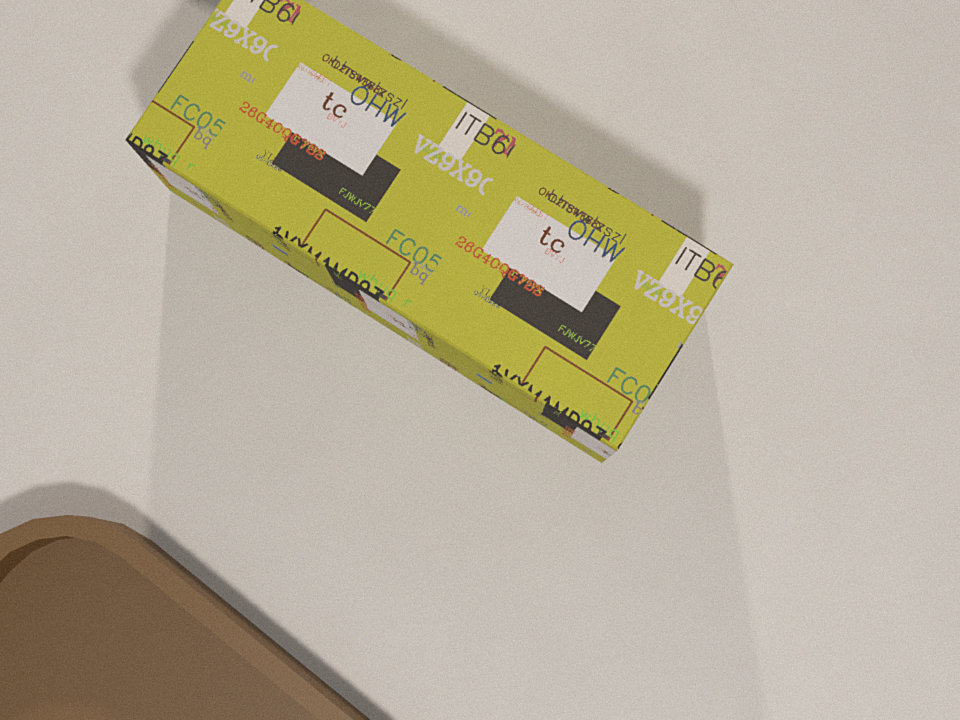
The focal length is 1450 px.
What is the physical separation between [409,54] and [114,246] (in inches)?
5.38

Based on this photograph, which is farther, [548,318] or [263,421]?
[263,421]

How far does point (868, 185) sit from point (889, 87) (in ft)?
0.132

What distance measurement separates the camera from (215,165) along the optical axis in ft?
1.606

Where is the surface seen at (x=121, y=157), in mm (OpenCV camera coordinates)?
(-139, -79, 563)

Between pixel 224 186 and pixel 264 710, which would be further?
pixel 264 710

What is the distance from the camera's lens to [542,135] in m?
0.563

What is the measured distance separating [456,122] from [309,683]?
7.95 inches

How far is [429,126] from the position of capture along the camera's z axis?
19.33 inches

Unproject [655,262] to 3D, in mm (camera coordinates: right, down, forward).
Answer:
(59, -33, 484)

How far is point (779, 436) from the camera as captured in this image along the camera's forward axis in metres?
0.547

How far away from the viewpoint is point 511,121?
0.564m

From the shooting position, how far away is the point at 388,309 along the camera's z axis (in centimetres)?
49.3

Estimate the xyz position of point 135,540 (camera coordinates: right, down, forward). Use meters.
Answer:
(-0.123, 0.064, 0.517)

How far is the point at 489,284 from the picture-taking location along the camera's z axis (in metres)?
0.484

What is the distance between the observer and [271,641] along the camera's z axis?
1.746 ft

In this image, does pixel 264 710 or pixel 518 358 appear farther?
pixel 264 710

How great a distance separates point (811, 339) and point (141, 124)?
10.18 inches

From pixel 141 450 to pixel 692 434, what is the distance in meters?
0.208

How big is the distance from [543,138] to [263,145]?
12.3 cm

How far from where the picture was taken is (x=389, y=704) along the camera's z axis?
53.5 cm
